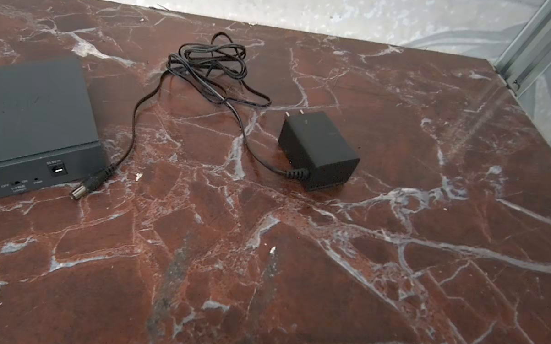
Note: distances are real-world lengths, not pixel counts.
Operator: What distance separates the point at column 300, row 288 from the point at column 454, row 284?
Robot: 9.8 cm
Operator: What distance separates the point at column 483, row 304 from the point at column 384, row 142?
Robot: 12.9 cm
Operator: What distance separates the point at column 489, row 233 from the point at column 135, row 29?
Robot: 35.7 cm
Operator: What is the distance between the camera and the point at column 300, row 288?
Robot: 18.2 cm
